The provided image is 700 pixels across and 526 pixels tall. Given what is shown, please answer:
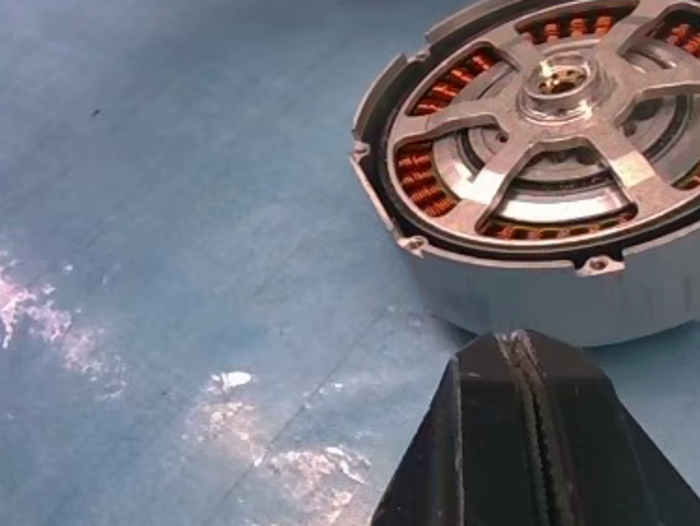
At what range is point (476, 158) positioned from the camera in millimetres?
154

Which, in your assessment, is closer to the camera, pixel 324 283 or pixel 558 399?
pixel 558 399

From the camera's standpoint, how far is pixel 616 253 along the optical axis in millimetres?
124

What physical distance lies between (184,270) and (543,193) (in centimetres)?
10.6

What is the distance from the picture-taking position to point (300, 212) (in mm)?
206

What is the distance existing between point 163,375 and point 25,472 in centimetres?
3.9

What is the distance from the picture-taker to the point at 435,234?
0.142 meters

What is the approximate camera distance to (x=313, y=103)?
238 mm

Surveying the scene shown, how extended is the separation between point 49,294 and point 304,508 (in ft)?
0.377

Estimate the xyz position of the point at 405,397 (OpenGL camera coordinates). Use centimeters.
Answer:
(1.2, -2.8, -15.4)

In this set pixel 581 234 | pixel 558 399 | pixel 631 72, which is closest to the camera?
pixel 558 399

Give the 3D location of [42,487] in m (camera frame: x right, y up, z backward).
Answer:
(-0.070, -0.052, -0.176)

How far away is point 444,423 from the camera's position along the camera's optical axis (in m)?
0.077

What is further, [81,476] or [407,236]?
[81,476]

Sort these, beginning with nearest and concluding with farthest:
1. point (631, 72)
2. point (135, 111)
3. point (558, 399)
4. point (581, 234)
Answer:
point (558, 399) → point (581, 234) → point (631, 72) → point (135, 111)

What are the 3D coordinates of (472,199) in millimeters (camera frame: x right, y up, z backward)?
(24, 12, -144)

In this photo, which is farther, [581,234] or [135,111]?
[135,111]

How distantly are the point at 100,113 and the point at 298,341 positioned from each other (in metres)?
0.153

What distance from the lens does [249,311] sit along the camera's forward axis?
0.187 metres

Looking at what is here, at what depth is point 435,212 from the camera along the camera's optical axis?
148 millimetres

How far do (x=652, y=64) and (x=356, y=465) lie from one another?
105 mm

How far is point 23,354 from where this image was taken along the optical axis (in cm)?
21.0

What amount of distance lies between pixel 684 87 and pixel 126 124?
7.66 inches
